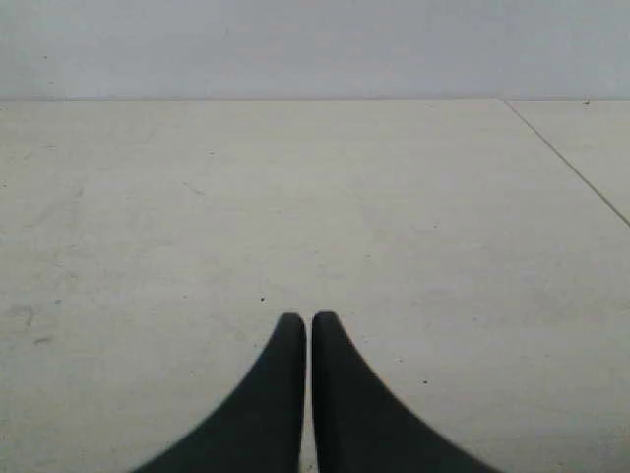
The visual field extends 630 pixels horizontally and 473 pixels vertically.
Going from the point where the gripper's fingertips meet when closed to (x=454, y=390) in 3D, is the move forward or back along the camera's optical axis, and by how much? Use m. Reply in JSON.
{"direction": "forward", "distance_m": 0.193}

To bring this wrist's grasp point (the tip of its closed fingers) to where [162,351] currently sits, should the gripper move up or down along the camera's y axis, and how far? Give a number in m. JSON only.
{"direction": "down", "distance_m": 0.059}

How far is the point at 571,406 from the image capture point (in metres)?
0.31

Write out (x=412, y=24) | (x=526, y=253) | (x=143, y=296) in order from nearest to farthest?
(x=143, y=296) → (x=526, y=253) → (x=412, y=24)

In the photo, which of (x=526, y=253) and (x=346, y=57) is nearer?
(x=526, y=253)

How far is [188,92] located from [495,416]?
0.55m

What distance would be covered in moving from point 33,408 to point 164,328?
0.293ft

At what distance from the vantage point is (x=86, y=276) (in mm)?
389

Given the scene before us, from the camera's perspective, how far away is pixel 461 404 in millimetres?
305

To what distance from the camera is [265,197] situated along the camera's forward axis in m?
0.49

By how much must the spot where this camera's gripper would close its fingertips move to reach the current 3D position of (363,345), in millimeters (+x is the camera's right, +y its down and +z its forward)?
(36, 58, 220)

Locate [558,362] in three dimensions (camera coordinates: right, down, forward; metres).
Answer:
(0.167, 0.099, 0.335)

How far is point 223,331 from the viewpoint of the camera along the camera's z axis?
1.138ft

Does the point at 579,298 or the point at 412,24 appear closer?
the point at 579,298

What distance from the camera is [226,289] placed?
15.03 inches

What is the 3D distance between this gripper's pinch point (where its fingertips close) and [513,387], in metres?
0.25

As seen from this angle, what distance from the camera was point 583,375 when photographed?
32.6 centimetres

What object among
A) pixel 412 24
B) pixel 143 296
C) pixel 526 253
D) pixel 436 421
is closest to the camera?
pixel 436 421

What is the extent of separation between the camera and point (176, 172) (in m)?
0.52

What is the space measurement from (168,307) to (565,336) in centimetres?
29.0

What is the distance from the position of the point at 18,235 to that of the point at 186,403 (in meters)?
0.24

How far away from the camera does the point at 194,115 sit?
2.110 feet

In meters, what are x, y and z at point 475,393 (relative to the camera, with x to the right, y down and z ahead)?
(0.104, 0.113, 0.312)

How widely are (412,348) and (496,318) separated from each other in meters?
0.07

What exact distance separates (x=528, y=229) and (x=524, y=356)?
0.521ft

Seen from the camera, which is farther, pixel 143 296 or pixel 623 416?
pixel 143 296

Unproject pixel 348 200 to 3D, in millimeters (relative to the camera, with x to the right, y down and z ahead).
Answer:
(36, -17, 489)
